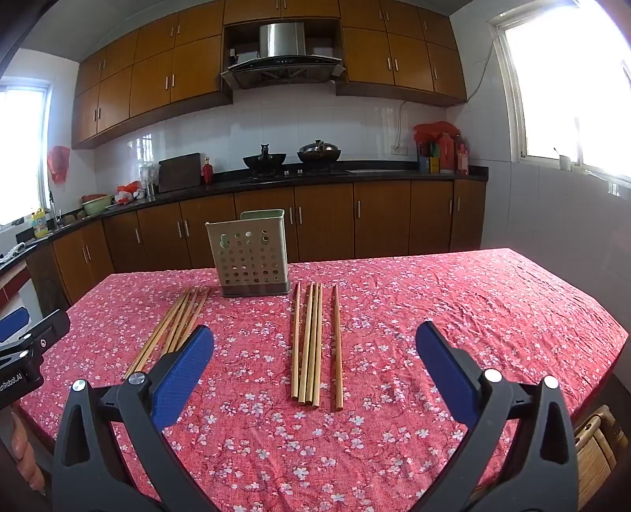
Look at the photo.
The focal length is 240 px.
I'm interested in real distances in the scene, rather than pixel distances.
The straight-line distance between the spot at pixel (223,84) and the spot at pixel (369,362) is 1.9 m.
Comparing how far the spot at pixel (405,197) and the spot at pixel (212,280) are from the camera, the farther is the spot at pixel (405,197).
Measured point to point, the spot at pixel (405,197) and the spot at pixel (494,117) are 1.1 m apart.
